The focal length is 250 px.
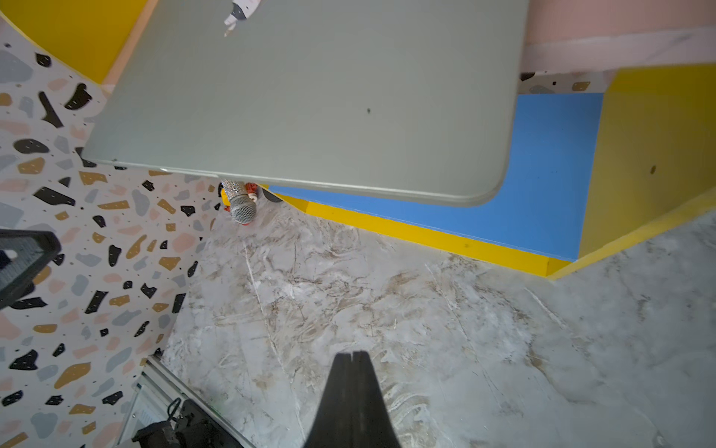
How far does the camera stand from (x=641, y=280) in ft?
1.142

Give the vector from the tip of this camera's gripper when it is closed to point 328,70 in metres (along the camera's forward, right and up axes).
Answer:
(0.017, -0.011, 0.114)

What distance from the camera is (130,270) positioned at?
0.662m

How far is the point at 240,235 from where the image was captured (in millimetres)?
711

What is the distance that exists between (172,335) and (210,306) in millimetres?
154

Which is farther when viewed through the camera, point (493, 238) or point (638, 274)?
point (638, 274)

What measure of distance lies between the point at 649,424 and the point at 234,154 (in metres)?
0.534

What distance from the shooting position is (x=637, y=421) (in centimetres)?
31.5

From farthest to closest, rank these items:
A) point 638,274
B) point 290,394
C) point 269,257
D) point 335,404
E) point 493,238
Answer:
point 269,257, point 290,394, point 638,274, point 493,238, point 335,404

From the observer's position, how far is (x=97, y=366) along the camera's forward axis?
0.632 metres

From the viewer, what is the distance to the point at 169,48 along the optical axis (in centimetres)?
20.1

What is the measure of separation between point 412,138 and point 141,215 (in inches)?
32.36

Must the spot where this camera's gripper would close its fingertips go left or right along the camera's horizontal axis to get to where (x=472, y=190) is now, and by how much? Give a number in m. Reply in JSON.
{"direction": "right", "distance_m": 0.034}

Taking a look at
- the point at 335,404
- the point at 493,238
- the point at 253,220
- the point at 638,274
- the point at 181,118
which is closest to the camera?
the point at 335,404

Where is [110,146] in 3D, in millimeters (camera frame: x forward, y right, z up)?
(200, -193, 56)

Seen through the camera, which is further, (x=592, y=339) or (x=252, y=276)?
(x=252, y=276)

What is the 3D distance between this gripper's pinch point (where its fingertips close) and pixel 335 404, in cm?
2.7

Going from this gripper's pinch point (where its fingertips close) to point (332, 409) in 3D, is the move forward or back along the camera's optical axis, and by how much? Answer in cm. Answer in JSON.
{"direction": "back", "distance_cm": 2.8}

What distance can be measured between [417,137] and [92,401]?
0.983 meters

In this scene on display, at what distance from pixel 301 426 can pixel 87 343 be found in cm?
56.8

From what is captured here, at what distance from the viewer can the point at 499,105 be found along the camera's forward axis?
7.6 centimetres

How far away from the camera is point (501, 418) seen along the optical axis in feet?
1.209

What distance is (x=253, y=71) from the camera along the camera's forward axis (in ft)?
0.452

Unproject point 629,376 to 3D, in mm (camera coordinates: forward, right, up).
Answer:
(328, 363, -188)

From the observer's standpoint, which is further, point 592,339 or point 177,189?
point 177,189

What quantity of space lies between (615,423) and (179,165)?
0.544 m

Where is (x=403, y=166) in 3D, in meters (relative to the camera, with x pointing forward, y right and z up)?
(0.083, 0.017, 0.017)
